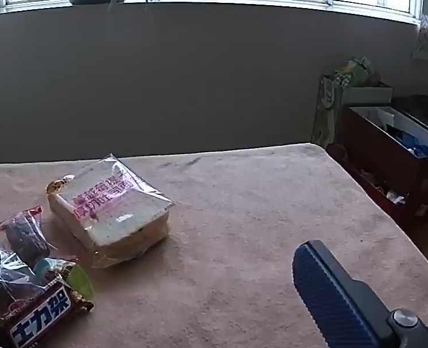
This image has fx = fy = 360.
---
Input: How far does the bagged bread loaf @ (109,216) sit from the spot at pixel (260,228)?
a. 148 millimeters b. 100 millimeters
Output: a
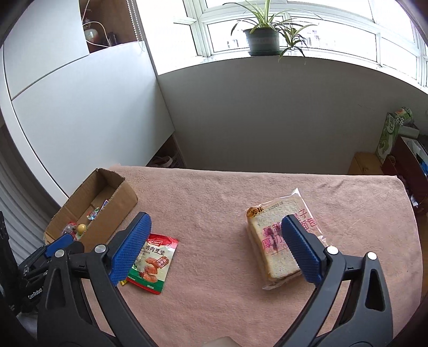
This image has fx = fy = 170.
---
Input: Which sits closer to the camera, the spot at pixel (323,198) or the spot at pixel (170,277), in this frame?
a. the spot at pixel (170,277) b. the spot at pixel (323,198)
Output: a
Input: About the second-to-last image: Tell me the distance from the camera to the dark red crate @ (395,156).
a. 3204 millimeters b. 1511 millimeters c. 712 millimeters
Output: c
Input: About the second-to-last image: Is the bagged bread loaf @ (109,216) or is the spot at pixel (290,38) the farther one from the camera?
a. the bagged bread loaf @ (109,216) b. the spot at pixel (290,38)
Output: b
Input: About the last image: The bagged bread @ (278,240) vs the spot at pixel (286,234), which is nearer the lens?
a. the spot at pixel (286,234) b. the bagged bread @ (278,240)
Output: a
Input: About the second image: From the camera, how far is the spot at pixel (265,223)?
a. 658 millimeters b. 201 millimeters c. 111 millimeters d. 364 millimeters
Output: b
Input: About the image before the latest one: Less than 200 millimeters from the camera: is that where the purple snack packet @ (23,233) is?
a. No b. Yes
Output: a
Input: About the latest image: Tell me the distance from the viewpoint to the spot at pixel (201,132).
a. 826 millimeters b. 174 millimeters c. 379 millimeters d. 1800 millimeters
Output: a
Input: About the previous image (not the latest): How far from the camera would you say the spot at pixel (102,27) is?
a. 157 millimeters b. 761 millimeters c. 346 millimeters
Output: b
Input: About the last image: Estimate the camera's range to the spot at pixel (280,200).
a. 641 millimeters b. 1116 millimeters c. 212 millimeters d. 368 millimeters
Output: c
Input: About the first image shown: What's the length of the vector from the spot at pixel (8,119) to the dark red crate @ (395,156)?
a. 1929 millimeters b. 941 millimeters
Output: b
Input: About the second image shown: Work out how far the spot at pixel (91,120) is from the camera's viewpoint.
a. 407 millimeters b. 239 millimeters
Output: a
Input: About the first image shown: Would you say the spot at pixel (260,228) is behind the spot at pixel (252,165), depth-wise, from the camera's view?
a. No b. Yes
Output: a
